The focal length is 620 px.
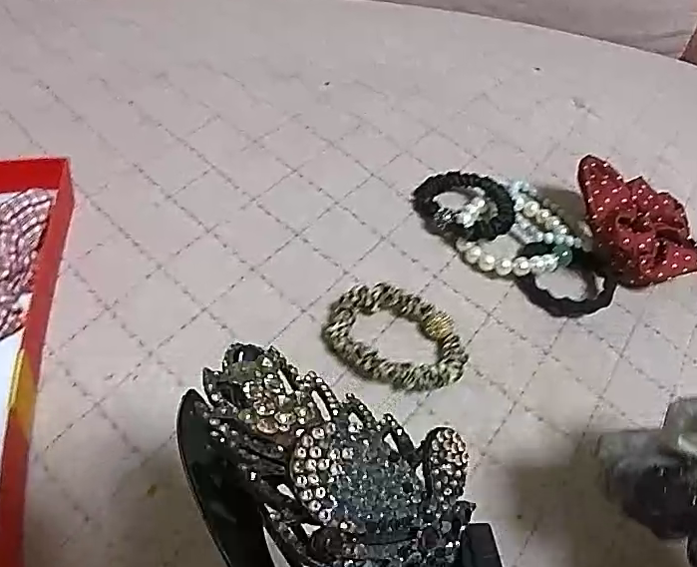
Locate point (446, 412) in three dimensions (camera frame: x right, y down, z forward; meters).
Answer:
(0.042, 0.056, 0.259)

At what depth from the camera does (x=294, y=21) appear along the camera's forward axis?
0.481 meters

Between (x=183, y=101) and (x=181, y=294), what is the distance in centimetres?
16.6

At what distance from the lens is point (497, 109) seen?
43.0cm

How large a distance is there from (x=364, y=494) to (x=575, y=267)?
267 millimetres

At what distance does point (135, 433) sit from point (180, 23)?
0.365 meters

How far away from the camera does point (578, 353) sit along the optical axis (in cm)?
29.1

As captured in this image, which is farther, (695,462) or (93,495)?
(93,495)

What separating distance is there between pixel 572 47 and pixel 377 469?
553 mm

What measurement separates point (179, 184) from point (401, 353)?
0.157 metres

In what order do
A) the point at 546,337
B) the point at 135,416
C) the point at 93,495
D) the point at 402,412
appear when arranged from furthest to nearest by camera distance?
the point at 546,337, the point at 402,412, the point at 135,416, the point at 93,495

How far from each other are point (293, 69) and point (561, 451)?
317 millimetres

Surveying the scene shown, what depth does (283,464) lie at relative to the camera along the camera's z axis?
103 mm

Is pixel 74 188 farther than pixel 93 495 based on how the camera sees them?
Yes

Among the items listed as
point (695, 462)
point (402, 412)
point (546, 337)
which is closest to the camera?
point (695, 462)

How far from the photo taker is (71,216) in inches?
12.01

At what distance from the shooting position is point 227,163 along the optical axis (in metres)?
0.347

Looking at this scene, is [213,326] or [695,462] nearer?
[695,462]

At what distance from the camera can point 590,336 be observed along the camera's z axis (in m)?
0.300

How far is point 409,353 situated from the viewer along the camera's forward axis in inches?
10.92

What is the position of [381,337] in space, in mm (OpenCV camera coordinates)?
(15, 25, 281)

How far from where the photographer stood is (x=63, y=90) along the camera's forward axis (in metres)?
0.383

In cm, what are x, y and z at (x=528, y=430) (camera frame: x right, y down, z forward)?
(8.0, 6.4, 25.7)
